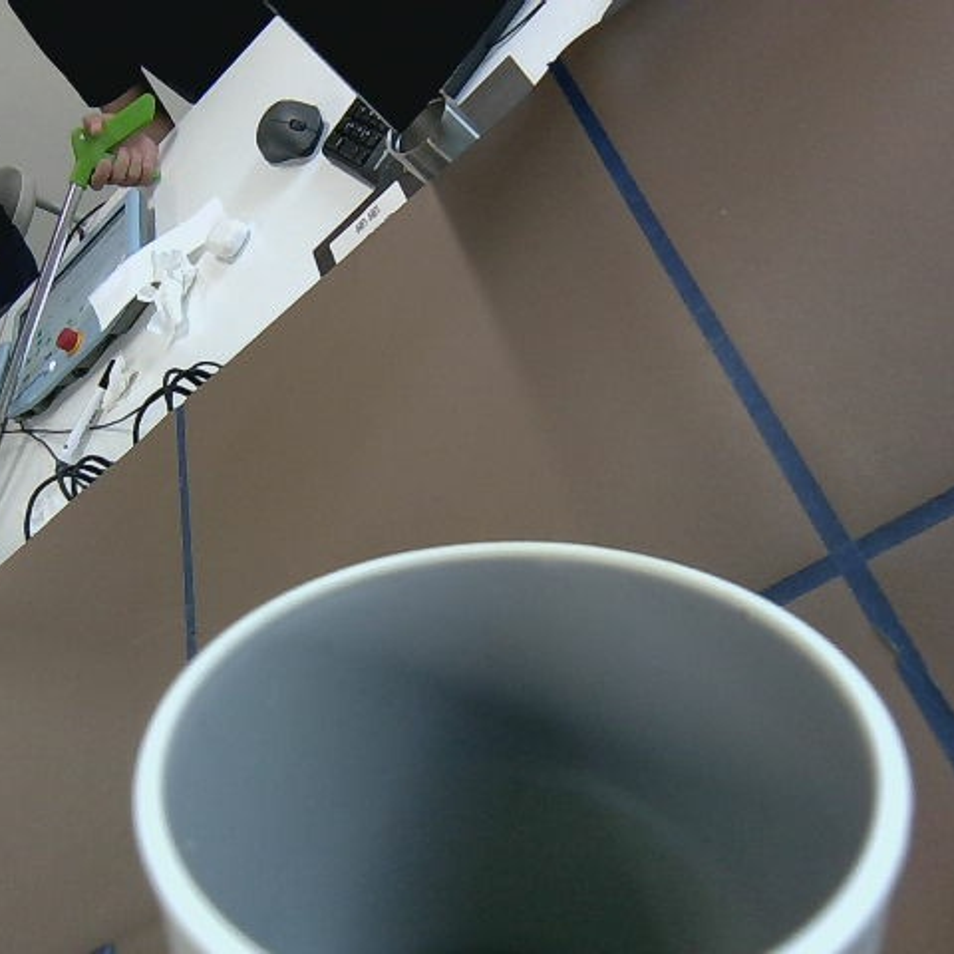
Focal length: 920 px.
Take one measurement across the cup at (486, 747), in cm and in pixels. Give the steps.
Actual size ≈ 9.3 cm
Edge pixels: (142, 747), (903, 747)
Size in pixels = 903 - 142 = 761 px
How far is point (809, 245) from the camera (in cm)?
43.7
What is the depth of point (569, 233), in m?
0.548
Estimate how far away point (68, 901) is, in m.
0.620
